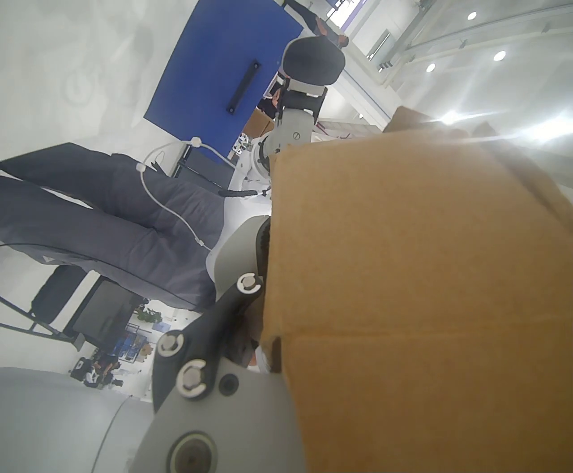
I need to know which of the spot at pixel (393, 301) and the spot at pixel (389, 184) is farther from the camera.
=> the spot at pixel (389, 184)
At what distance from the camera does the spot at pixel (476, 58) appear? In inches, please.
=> 146.8 inches
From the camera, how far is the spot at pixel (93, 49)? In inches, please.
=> 8.5 inches
